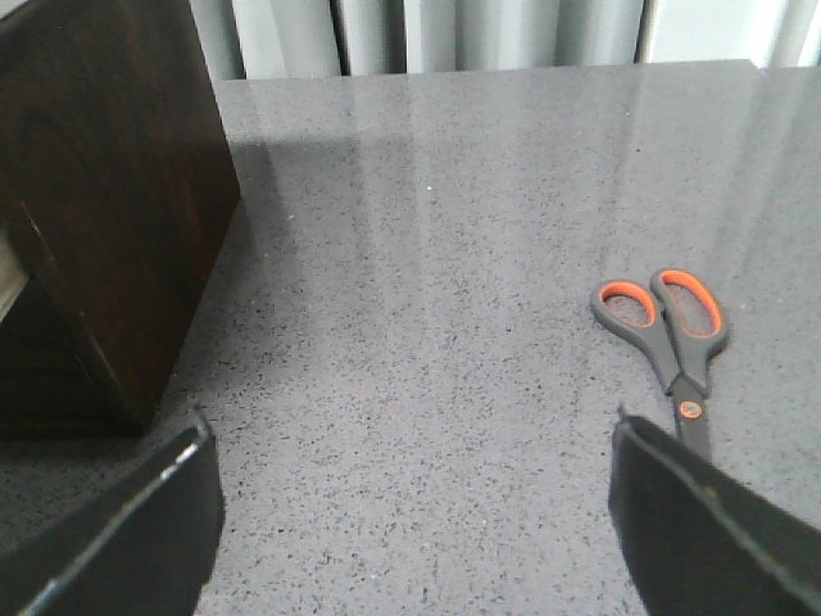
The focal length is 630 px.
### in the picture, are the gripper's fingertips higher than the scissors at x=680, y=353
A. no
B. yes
A.

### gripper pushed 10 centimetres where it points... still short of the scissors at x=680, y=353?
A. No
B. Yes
B.

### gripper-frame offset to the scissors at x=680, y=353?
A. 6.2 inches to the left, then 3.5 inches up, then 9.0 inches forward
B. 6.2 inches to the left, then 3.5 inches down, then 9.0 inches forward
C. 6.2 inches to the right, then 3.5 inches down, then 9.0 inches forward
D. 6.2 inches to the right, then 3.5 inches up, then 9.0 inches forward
C.

